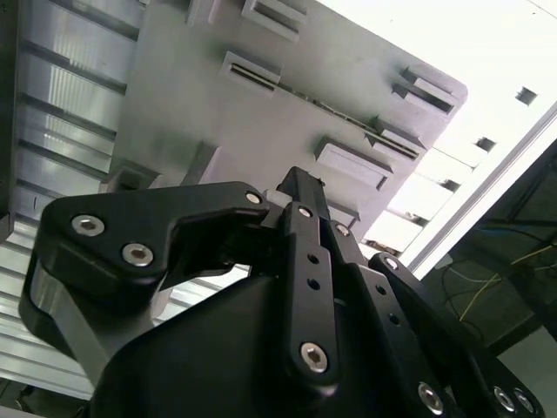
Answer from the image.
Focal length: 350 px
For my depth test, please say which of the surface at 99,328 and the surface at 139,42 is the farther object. The surface at 139,42
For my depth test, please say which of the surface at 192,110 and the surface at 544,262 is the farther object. The surface at 544,262
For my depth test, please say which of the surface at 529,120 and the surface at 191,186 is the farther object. The surface at 529,120
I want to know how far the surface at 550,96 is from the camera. 23.8 cm
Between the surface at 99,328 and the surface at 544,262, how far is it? 167.1 cm
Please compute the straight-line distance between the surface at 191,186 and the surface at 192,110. 15.8 cm
